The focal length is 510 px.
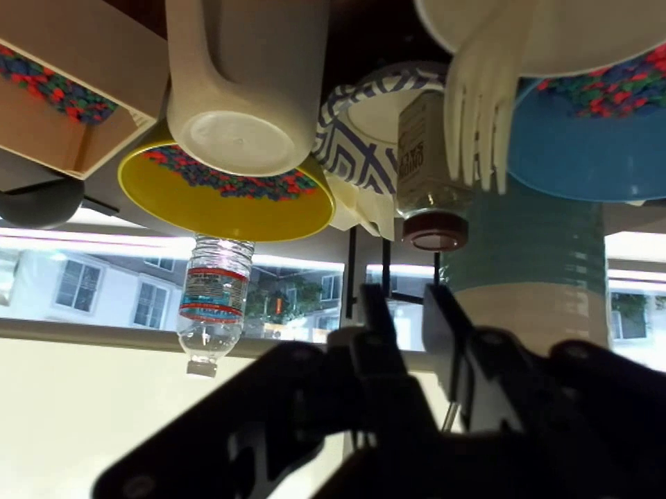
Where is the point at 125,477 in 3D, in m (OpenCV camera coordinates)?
(-0.034, 0.037, 0.081)

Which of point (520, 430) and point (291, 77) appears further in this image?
point (291, 77)

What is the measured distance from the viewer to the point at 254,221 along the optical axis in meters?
0.512

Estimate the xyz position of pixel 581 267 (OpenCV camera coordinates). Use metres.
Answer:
(0.175, 0.013, 0.365)

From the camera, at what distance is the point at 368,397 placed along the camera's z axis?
98mm

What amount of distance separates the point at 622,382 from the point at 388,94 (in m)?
0.311

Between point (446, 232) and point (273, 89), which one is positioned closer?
point (273, 89)

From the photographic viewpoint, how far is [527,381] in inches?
4.06

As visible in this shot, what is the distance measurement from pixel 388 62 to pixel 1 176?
40.1 centimetres

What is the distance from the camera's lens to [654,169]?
348mm

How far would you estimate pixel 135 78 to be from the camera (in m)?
0.333

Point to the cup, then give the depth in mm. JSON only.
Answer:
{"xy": [615, 37], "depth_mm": 187}

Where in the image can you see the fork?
(481,103)

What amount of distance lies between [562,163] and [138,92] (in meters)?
0.294

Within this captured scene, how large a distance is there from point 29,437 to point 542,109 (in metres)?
0.989

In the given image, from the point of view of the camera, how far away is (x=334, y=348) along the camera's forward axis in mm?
131

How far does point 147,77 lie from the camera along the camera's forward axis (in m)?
0.340

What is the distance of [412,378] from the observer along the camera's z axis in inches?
4.12

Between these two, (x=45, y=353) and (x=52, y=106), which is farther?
(x=45, y=353)
